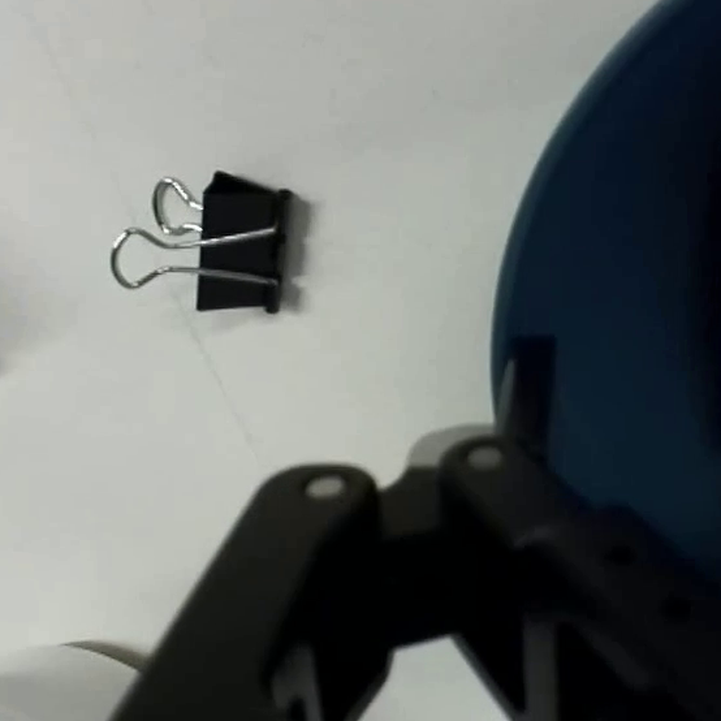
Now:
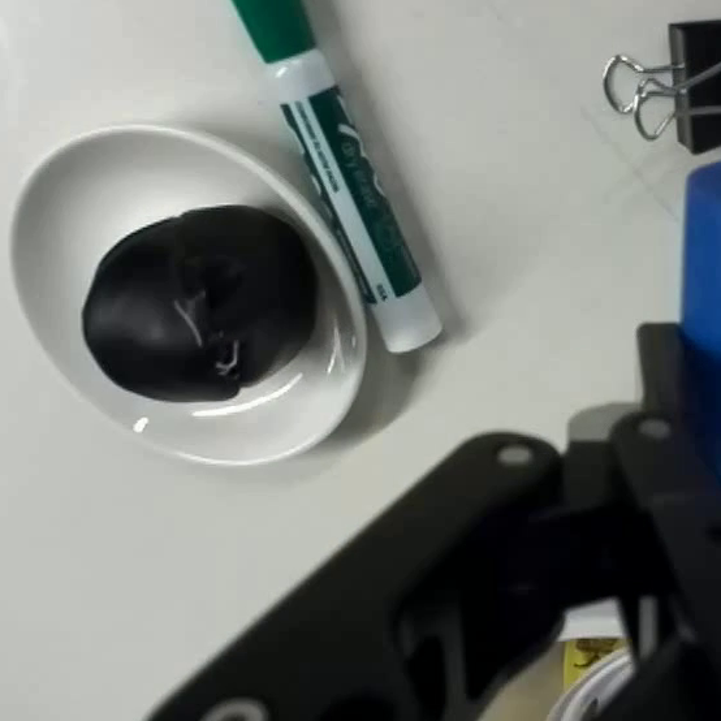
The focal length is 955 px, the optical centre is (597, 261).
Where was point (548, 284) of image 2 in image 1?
[75, 357]
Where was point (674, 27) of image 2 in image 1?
[216, 179]
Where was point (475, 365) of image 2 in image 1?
out of view
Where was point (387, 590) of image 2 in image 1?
on the gripper
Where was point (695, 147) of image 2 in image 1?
[200, 304]
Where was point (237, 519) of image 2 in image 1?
out of view
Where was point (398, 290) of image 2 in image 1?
out of view
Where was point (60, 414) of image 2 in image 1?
out of view
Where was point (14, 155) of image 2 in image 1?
out of view
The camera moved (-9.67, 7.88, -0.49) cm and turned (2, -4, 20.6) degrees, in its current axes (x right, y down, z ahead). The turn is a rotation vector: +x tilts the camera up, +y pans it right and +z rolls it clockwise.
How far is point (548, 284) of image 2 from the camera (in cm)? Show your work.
Same point in image 1: (75, 357)
Lens distortion: small
Corrected for the turn = (75, 357) rotated by (-2, 4, -20.6) degrees = (224, 548)
Disparity in x = 224 - 548 = -324 px
Pixels from centre = 224 - 597 = -373 px
Depth = (focal length * move right - pixels from centre * move ahead) / disparity = (955 * (-9.67) - (-373) * (-0.49)) / (-324) = (-9234.85 - 182.77) / (-324) = -9417.62 / (-324) = 29.1 cm
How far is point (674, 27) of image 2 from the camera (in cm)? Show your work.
Same point in image 1: (216, 179)
Lens distortion: small
Corrected for the turn = (216, 179) rotated by (-2, 4, -20.6) degrees = (292, 337)
Disparity in x = 292 - 674 = -382 px
Pixels from centre = 292 - 597 = -305 px
Depth = (focal length * move right - pixels from centre * move ahead) / disparity = (955 * (-9.67) - (-305) * (-0.49)) / (-382) = (-9234.85 - 149.45) / (-382) = -9384.3 / (-382) = 24.6 cm
